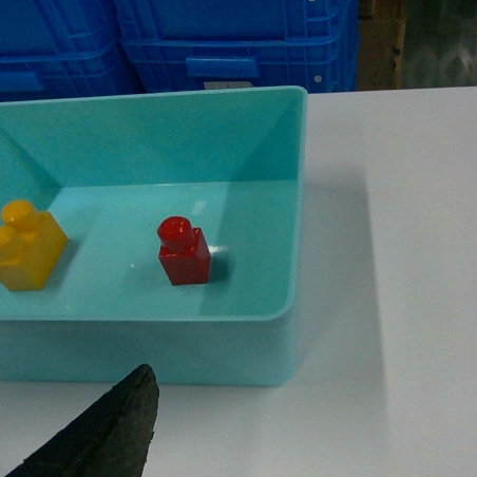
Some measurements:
Looking at the red block at <183, 253>, how wide is it?
3.8 centimetres
Give an estimate of the distance between the orange-yellow two-stud brick at <22, 245> and the blue box at <267, 334>.
24.3 centimetres
which is deeper the orange-yellow two-stud brick at <22, 245> or the blue box at <267, 334>
the orange-yellow two-stud brick
How much distance separates the camera from the red block at <183, 253>?
33.1 centimetres
